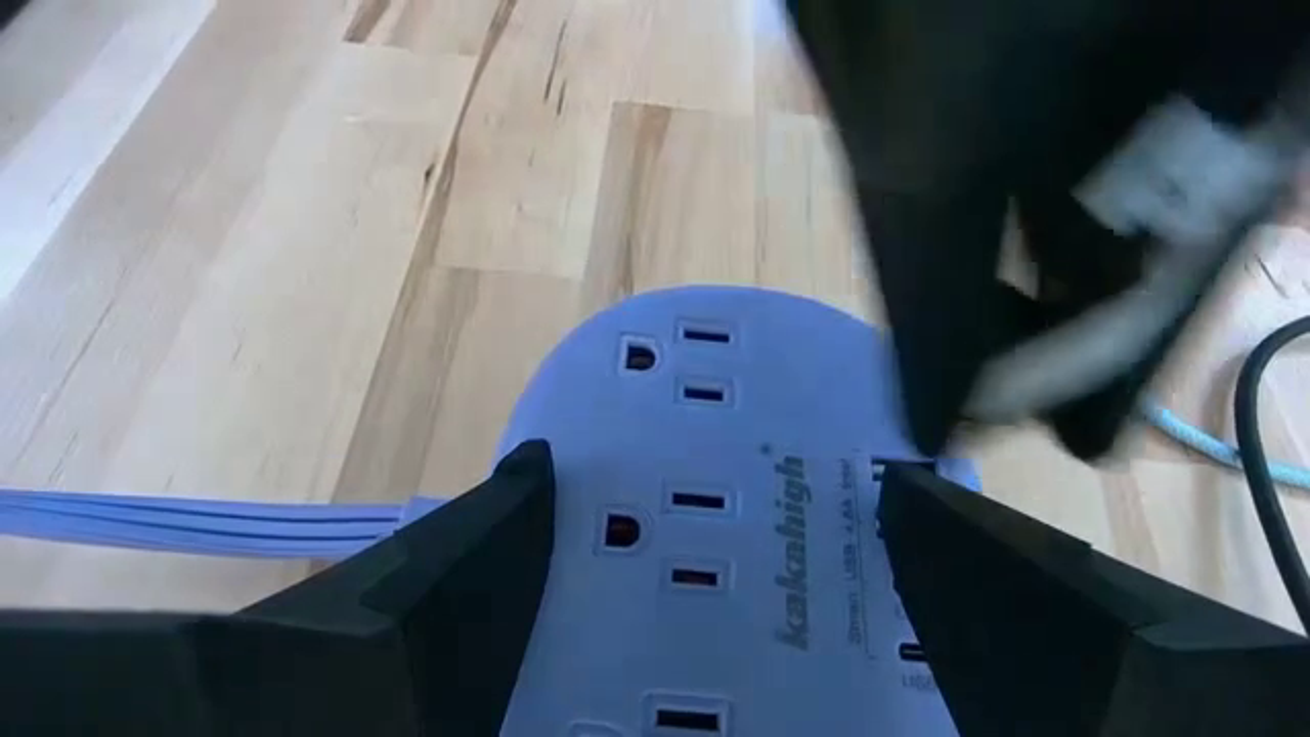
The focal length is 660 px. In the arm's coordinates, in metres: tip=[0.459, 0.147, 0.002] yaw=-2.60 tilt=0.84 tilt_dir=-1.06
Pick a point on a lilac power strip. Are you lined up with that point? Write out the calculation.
Lilac power strip: at (705, 510)
Going straight down, the gripper lands at: (721, 491)
Offset right in the image ≈ -0.003 m
Offset up in the image ≈ -0.003 m
Image right, in the arm's axes = (cos(yaw), sin(yaw)) = (cos(-2.60), sin(-2.60)) = (-0.857, -0.516)
Image up, in the arm's axes = (-sin(yaw), cos(yaw)) = (0.516, -0.857)
Move = offset right × image right + offset up × image up = -0.003 × (-0.857, -0.516) + (-0.003) × (0.516, -0.857) = (0.001, 0.004) m
New position = tip + move = (0.459, 0.147) + (0.001, 0.004) = (0.460, 0.151) m
Length of the move = √(0.001² + 0.004²) = 0.004 m
Lined up (within 0.02 m)? 0.004 < 0.02, so yes
